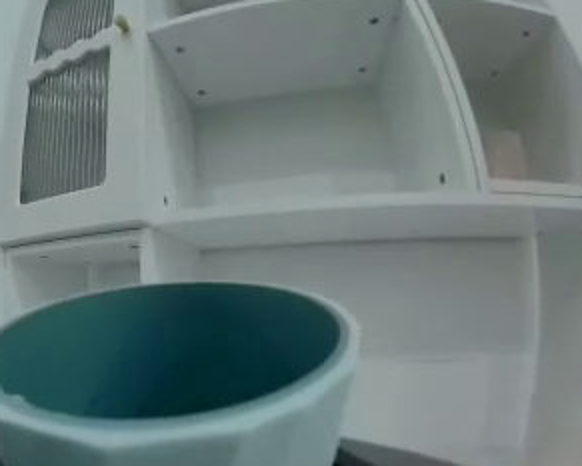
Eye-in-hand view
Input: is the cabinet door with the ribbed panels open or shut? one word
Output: shut
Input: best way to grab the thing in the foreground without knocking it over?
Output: grip the rim or sides gently
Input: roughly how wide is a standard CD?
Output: about 12 cm
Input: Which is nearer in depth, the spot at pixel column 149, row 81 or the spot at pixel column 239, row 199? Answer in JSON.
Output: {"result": "spot at pixel column 149, row 81"}
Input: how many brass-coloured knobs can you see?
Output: just one
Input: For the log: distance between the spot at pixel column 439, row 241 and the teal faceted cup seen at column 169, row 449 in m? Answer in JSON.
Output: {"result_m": 0.646}
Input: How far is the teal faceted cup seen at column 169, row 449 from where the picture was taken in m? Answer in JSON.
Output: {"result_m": 0.029}
